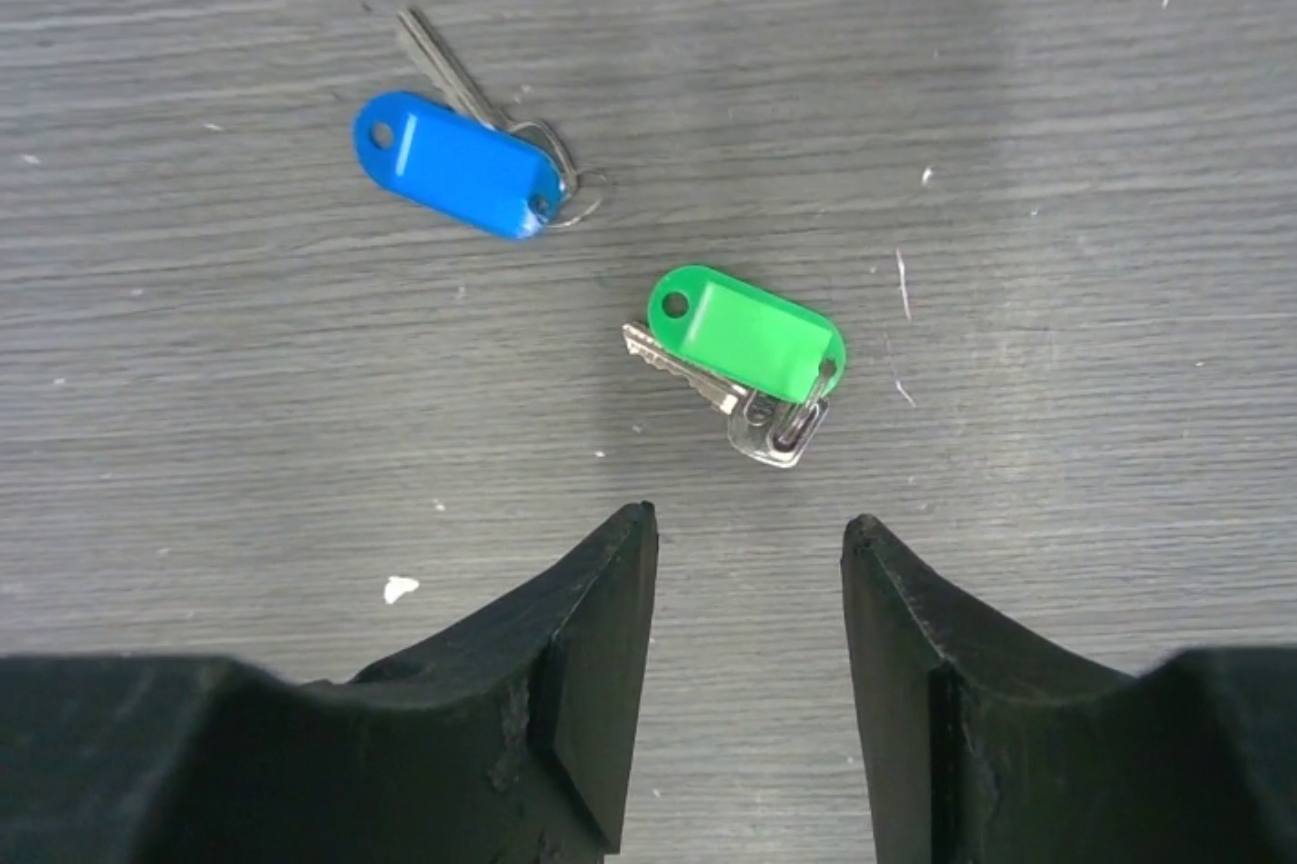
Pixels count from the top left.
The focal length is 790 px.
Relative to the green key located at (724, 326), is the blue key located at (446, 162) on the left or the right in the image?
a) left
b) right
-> a
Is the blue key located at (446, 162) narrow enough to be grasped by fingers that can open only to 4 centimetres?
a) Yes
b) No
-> a
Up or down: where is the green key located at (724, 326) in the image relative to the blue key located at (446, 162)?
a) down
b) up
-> a
